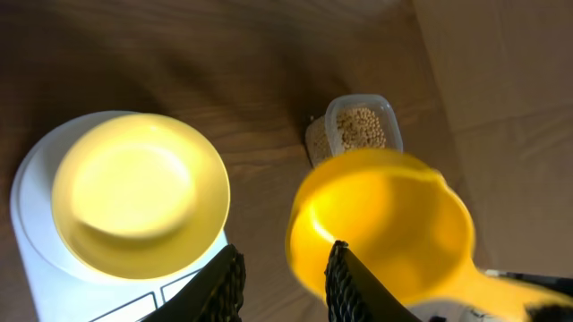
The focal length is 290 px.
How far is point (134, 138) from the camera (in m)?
0.230
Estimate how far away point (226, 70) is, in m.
0.368
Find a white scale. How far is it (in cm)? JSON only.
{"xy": [78, 295], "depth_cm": 21.6}
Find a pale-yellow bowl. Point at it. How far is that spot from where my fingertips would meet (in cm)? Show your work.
Where the fingertips would meet: pixel (285, 264), depth ≈ 9.5 cm
Pale-yellow bowl: pixel (140, 189), depth ≈ 24.0 cm
Ahead = object depth − fingertip depth = 24.0 − 9.5 = 14.5 cm
Right of the fingertips ≈ -12.2 cm
Down from the fingertips ≈ -1.1 cm
Straight-line distance = √(ahead² + right² + down²) = √(14.5² + (-12.2)² + (-1.1)²) = 19.0 cm
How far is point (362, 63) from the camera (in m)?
0.582
